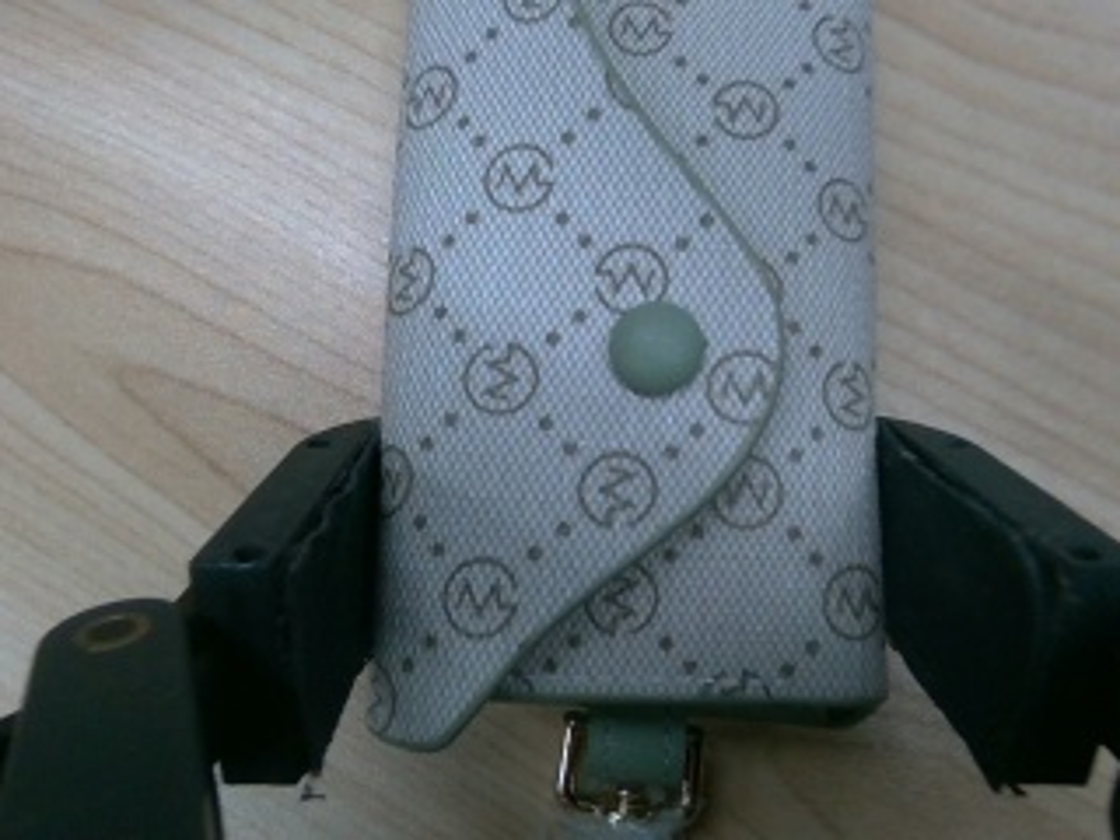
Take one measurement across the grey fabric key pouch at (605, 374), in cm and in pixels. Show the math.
Physical size: about 5.2 cm
Edges: (386, 374), (869, 374)
Size in pixels = 869 - 386 = 483 px
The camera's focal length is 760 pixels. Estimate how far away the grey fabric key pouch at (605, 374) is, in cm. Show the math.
Distance from the camera = focal length * physical size / size in pixels = 760 * 5.2 / 483 = 8.2 cm
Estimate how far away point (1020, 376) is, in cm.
11.2
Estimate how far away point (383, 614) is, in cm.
8.0
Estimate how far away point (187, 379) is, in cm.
11.2
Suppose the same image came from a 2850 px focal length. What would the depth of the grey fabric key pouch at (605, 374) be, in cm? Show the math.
Distance from the camera = focal length * physical size / size in pixels = 2850 * 5.2 / 483 = 30.7 cm
